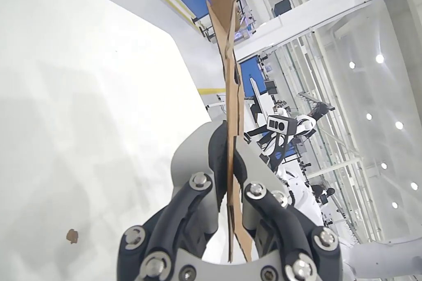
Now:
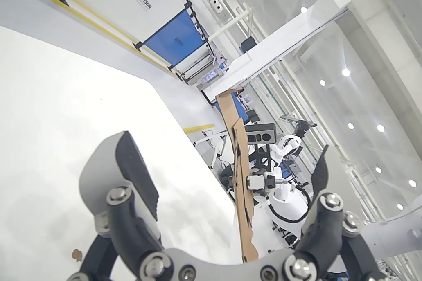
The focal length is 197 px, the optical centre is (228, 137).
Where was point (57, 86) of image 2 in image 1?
[67, 31]
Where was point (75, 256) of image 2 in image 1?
[69, 237]
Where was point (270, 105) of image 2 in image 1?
[291, 79]
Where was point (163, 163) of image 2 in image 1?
[175, 132]
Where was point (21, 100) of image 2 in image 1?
[22, 44]
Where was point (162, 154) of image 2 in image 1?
[175, 122]
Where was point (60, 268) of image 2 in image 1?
[54, 251]
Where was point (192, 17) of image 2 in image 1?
out of view
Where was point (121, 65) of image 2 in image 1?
[143, 10]
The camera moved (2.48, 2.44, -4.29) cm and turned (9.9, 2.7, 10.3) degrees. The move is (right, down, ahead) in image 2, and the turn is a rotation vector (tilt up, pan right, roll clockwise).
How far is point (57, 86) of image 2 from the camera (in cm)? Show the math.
Same point in image 1: (67, 31)
Lens distortion: too large to triangulate
Depth: about 31.1 cm
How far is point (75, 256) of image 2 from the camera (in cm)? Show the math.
Same point in image 1: (69, 237)
Lens distortion: too large to triangulate
Depth: about 19.1 cm
